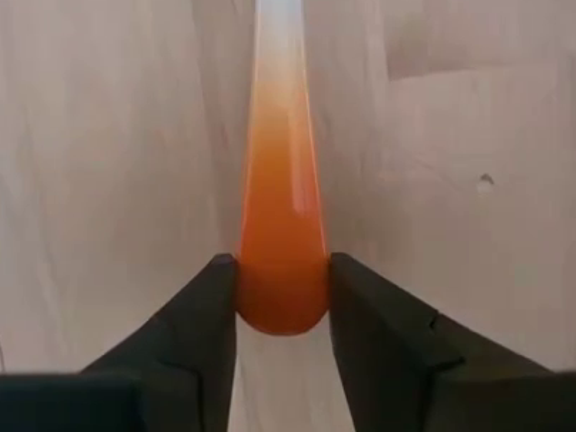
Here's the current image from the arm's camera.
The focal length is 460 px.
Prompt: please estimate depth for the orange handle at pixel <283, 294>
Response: ~10.4 centimetres

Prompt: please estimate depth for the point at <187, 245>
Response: ~11.6 centimetres

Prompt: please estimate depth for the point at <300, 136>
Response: ~10.7 centimetres

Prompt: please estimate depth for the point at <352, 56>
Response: ~10.7 centimetres

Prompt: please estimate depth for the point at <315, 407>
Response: ~12.6 centimetres

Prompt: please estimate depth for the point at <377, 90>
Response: ~10.8 centimetres

